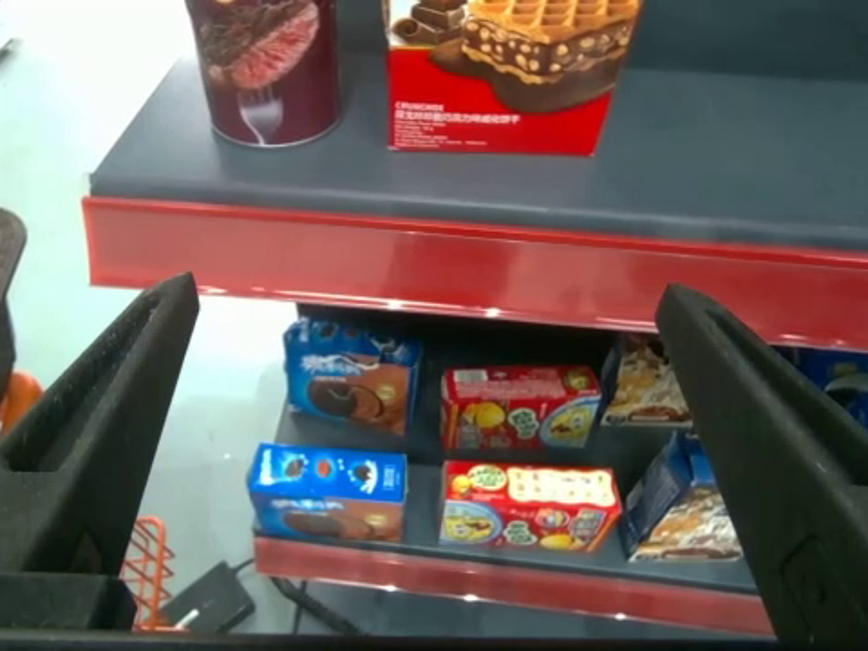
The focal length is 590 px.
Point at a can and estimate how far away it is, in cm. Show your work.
Position in the image: (264, 38)
Edges: (203, 73), (337, 73)
Apparent size = 337 − 203 = 134 px
Physical size ≈ 5.9 cm
Distance = focal length × physical size / apparent size = 590 × 5.9 / 134 = 26.0 cm
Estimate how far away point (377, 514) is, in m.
0.52
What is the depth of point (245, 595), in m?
0.98
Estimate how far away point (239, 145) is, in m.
0.28
